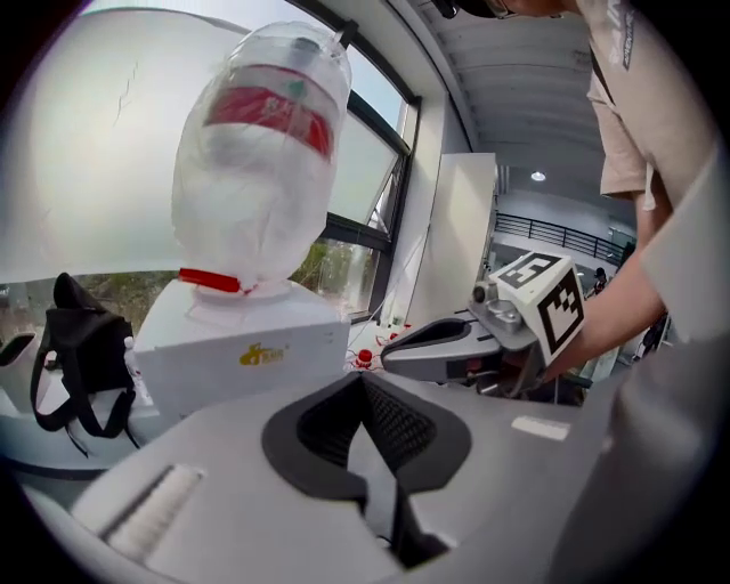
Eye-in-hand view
In terms of depth, which comes first from the camera: the bottle located at 262,160 or the surface at 483,266? the bottle located at 262,160
In terms of depth, which comes first from the camera: the surface at 346,260 or the surface at 347,185? the surface at 347,185
In terms of depth, which comes first from the camera: the surface at 364,137 or the surface at 323,317? the surface at 323,317
In terms of depth, which comes first from the camera: the surface at 480,277 or the surface at 300,237? the surface at 300,237
distance the bottle located at 262,160 and the surface at 300,237
Answer in centimeters. 12.9 centimetres
